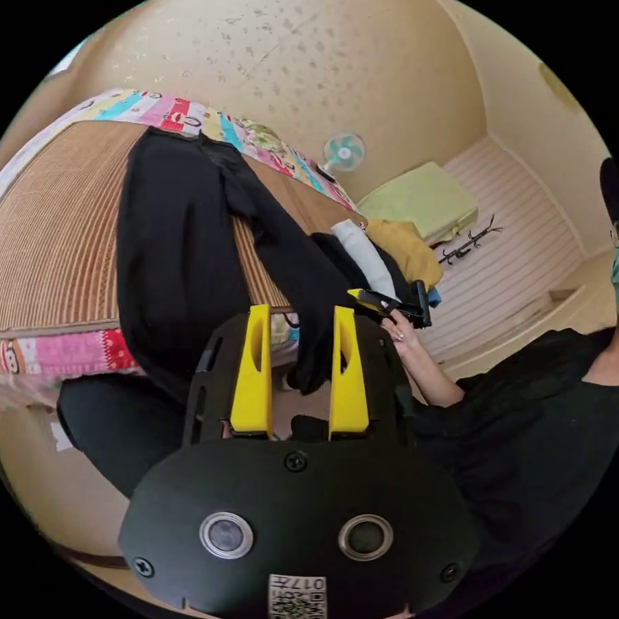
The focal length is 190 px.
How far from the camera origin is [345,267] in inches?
21.31

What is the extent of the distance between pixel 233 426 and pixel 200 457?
17 millimetres

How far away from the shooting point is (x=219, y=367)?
0.078 m

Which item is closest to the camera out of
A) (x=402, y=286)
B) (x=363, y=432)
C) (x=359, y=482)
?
(x=359, y=482)

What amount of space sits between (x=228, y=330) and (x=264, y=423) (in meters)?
0.053

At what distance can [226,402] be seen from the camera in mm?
66

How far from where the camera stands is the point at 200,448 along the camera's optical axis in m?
0.045

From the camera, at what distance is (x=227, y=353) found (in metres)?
0.084

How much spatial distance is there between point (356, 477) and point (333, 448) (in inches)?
0.44

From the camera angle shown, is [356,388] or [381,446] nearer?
[381,446]

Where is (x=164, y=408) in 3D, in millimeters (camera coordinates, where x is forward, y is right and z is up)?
(202, -200, -136)

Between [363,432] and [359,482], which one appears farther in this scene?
[363,432]

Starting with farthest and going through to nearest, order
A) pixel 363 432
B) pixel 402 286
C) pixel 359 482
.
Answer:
pixel 402 286 → pixel 363 432 → pixel 359 482

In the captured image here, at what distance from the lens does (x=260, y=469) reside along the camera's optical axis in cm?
4.2

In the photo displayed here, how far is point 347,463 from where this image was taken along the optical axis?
45 millimetres

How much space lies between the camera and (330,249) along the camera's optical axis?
56.5 cm

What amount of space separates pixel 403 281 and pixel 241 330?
551 millimetres

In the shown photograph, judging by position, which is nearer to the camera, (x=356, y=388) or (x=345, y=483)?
(x=345, y=483)

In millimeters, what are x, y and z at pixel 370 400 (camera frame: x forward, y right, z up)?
(69, 24, -35)

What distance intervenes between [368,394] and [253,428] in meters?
0.045

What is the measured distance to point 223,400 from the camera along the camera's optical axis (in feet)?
0.216

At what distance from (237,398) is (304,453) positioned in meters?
0.034

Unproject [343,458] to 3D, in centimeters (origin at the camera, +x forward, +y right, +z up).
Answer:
(4.6, 1.0, -4.3)
